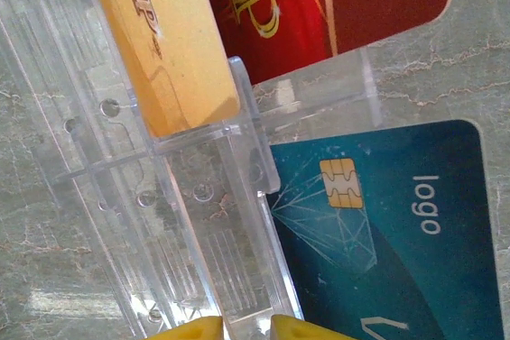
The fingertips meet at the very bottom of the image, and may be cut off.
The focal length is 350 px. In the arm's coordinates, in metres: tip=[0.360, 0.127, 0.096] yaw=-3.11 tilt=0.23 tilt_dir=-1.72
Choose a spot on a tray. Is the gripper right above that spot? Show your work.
Tray: pixel (180, 220)
Where the gripper would land: (240, 237)
Error right in the picture ≈ -0.028 m
Error up in the picture ≈ 0.008 m
Picture right, in the arm's axes = (cos(yaw), sin(yaw)) = (cos(-3.11), sin(-3.11)) = (-1.000, -0.032)
Picture up, in the arm's axes = (-sin(yaw), cos(yaw)) = (0.032, -1.000)
Move = error right · picture right + error up · picture up = -0.028 · (-1.000, -0.032) + 0.008 · (0.032, -1.000) = (0.028, -0.007) m
Target = tip + move = (0.360, 0.127) + (0.028, -0.007) = (0.388, 0.120) m
Distance to move = √(0.028² + (-0.007)²) = 0.029 m
Lined up (within 0.02 m)? 0.029 ≥ 0.02, so no
